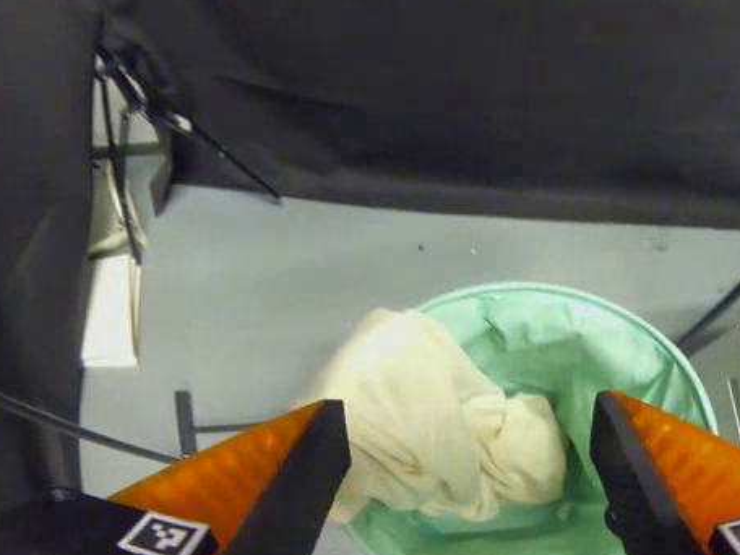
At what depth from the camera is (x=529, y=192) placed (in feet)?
3.60

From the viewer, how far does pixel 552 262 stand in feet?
3.65

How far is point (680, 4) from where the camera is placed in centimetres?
58.4

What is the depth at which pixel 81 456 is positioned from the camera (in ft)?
2.82

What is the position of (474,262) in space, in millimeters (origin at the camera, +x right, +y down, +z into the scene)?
(228, -36, 1122)

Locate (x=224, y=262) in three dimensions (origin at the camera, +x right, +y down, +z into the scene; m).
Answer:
(-0.320, -0.029, 1.114)

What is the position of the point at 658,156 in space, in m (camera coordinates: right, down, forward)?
(0.585, -0.267, 0.912)

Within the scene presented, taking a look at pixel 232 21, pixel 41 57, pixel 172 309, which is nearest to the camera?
pixel 41 57

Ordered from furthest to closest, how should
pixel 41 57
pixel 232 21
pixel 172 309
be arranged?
pixel 172 309
pixel 232 21
pixel 41 57

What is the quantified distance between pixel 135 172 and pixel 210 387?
65.1 cm

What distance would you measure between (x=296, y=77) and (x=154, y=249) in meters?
0.55

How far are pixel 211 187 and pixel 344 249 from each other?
389 millimetres

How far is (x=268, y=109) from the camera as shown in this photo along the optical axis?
1.01 m

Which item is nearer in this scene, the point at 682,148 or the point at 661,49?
the point at 661,49

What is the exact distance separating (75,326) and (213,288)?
0.32 metres

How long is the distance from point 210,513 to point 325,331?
3.068ft

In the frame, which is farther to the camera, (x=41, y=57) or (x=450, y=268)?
(x=450, y=268)

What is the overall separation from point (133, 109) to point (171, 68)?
0.384 ft

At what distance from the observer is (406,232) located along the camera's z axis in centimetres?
116.4

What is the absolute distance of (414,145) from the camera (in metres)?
1.03

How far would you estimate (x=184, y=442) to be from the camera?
0.88 m

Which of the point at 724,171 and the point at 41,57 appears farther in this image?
the point at 724,171

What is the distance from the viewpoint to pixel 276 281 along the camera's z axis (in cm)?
109.4
